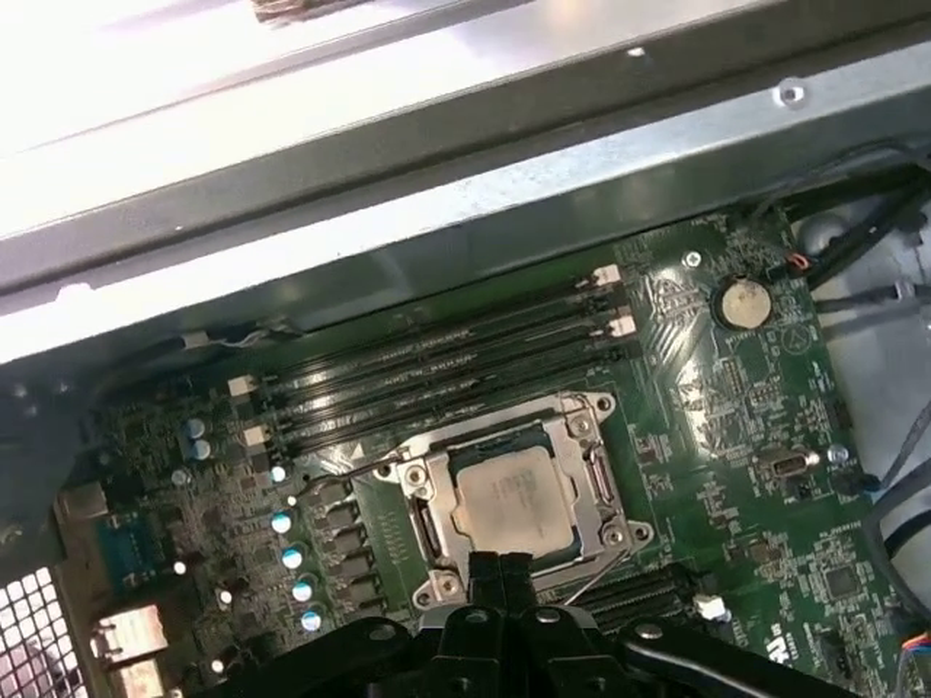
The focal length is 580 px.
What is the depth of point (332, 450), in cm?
23.7
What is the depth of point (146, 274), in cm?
8.9
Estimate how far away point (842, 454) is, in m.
0.236
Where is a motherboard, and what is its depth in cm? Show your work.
Pixel: (626, 400)
Edge pixels: (92, 631), (852, 441)
Apparent size = sqrt((852 - 92)**2 + (631 - 441)**2) = 783 px
Actual size ~ 30.5 cm
Distance from the camera = focal length * actual size / apparent size = 580 * 30.5 / 783 = 22.6 cm
